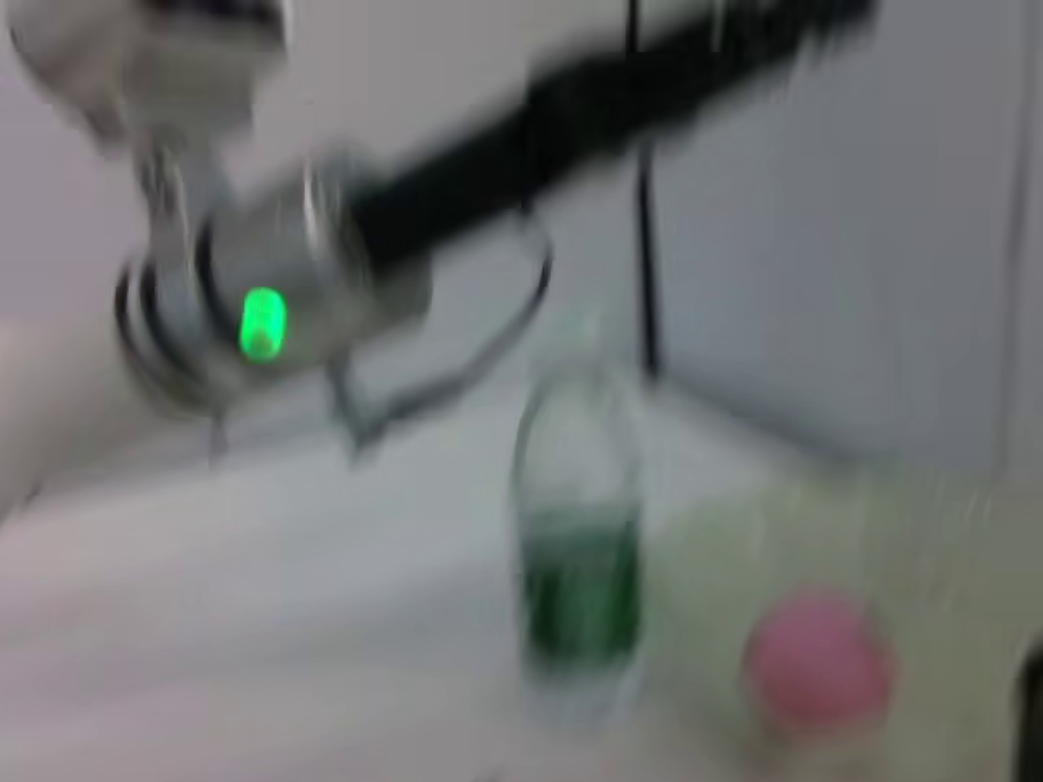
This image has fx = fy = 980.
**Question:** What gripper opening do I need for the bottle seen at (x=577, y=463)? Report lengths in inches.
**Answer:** 2.2 in

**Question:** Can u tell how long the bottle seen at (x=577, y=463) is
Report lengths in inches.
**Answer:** 7.1 in

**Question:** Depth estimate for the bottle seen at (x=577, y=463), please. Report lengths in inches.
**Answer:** 16.9 in

